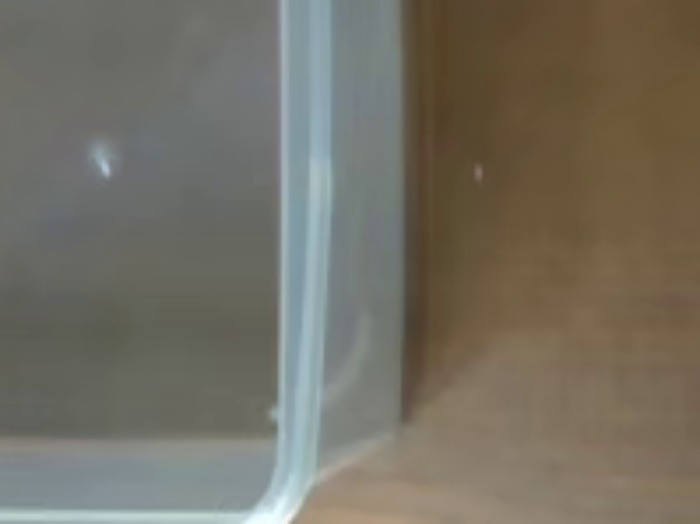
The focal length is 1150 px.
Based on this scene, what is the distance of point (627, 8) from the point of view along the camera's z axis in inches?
11.21

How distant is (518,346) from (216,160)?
0.097 metres

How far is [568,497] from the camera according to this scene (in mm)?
281

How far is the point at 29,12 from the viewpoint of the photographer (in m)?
0.340

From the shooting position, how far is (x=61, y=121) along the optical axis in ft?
1.098

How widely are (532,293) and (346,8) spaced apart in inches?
3.29

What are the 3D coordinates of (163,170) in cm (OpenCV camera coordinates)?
(-4.9, -2.4, 32.3)

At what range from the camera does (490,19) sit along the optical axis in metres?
0.296

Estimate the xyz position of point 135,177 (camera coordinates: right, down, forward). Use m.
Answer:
(-0.057, -0.022, 0.326)

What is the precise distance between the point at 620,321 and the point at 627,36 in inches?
2.77

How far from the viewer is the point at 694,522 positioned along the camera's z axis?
0.270 metres

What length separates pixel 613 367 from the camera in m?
0.280

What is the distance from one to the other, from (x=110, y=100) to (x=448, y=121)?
9.6 centimetres

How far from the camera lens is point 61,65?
336 millimetres

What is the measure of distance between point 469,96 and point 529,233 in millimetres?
38

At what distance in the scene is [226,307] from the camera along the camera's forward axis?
0.315 m

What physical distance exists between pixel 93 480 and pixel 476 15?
163 mm

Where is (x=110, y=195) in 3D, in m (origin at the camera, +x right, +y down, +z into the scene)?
(-0.064, -0.017, 0.328)
